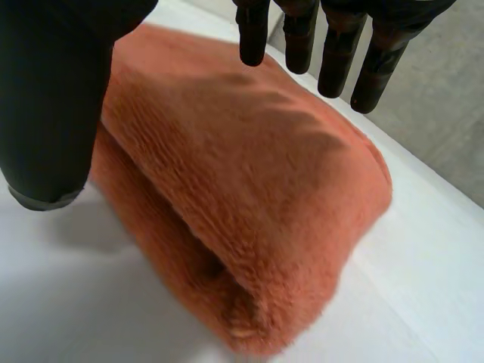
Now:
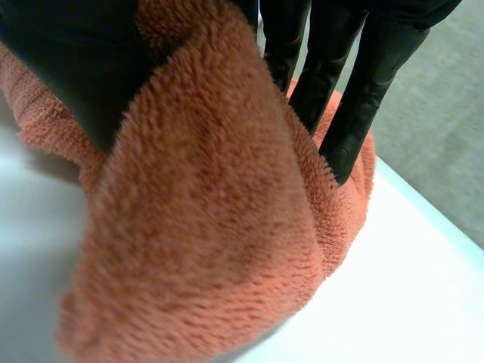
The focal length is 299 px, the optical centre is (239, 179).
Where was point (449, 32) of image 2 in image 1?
[473, 21]
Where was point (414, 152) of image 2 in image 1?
[441, 141]
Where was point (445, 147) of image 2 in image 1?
[472, 135]
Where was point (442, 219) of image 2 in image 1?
[471, 206]
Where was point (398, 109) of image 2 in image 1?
[423, 100]
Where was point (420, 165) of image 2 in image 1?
[446, 154]
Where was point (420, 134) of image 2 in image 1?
[446, 123]
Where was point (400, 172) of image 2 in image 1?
[427, 162]
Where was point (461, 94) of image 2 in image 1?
out of view
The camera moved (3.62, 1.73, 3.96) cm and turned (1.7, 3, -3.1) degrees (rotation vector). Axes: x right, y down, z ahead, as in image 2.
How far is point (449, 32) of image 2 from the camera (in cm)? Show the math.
Match in image 1: (473, 21)
Lens distortion: small
Corrected for the turn = (473, 21) rotated by (-1.7, -3, 3.1) degrees = (453, 50)
Disparity in y = 50 − 32 = 18 px
Pixels from centre = 50 − 179 = -129 px
Depth = (focal length × move down − pixels from centre × move ahead) ÷ disparity = (299 × 1.73 − (-129) × 3.96) ÷ 18 = (517.27 − (-510.84)) ÷ 18 = 1028.11 ÷ 18 = 57.1 cm
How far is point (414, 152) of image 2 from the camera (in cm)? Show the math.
Match in image 1: (441, 141)
Lens distortion: small
Corrected for the turn = (441, 141) rotated by (-1.7, -3, 3.1) degrees = (420, 161)
Disparity in y = 161 − 152 = 9 px, too small to triangulate
Estimated depth ≈ 59.6 cm
